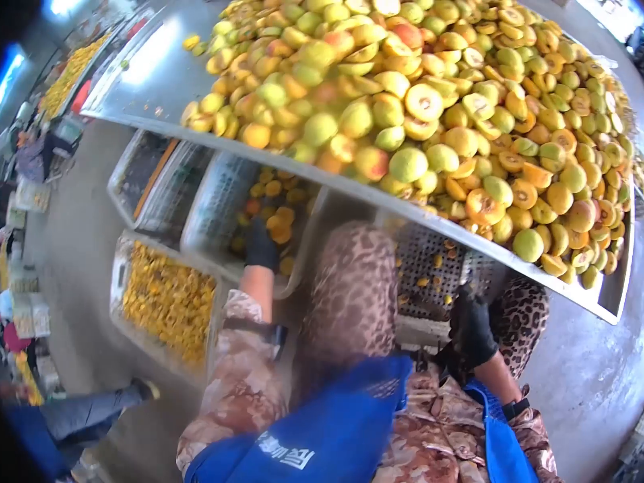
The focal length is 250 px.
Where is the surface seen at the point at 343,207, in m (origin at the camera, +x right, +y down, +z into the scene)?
(0.061, -0.101, 0.719)

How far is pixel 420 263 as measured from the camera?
30.28 inches

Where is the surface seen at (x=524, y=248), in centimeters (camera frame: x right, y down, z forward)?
(33.5, 1.2, 31.1)

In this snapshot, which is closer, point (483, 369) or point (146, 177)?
point (483, 369)

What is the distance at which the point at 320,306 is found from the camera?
0.397 meters

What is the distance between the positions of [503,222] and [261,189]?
2.457 ft

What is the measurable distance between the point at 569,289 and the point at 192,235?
0.924 metres

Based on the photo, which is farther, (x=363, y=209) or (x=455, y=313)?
(x=363, y=209)

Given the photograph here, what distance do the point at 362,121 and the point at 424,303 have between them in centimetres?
61.8

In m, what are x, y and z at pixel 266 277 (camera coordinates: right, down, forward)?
(-0.107, 0.068, 0.460)

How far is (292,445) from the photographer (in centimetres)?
14.2

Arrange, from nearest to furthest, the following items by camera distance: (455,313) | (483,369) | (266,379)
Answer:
(266,379), (483,369), (455,313)

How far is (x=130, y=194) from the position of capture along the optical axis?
0.687 m

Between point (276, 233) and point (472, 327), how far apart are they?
452 mm

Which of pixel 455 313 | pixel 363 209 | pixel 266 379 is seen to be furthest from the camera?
pixel 363 209

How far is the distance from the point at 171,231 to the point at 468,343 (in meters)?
1.061

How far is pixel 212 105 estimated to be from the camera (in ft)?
1.503

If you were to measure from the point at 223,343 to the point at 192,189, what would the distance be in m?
0.790

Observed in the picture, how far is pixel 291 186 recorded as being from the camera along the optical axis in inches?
33.60

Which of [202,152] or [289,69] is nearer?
[289,69]

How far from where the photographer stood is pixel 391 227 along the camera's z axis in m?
0.785

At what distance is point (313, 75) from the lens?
360 millimetres

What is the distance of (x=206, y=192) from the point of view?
640 millimetres
